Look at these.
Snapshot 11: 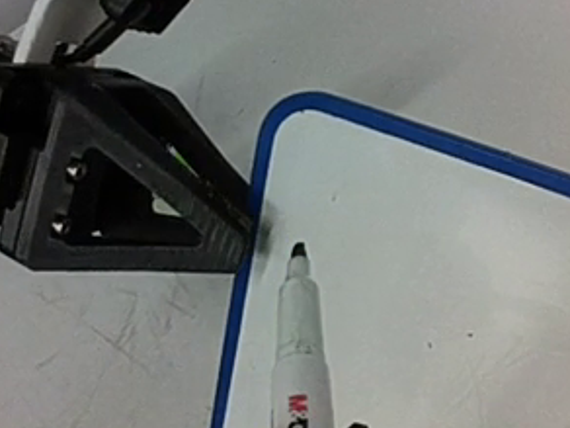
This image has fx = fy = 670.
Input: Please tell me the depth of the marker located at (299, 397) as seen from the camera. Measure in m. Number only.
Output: 0.101
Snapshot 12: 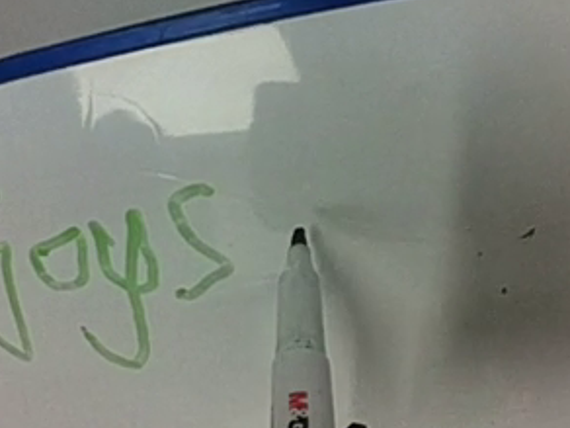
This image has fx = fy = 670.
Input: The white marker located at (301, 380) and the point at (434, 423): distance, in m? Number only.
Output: 0.073
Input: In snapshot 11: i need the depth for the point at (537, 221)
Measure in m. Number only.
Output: 0.184
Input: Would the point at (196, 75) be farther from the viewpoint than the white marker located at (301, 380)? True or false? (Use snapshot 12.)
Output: true
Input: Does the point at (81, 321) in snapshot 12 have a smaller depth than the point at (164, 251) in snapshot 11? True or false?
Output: true
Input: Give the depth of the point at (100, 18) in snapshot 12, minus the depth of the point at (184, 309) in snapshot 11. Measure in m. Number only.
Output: 0.065
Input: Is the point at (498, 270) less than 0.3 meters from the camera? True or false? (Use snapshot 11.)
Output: true
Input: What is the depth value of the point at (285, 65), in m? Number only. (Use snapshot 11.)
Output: 0.523
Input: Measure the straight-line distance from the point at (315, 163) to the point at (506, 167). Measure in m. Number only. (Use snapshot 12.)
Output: 0.040
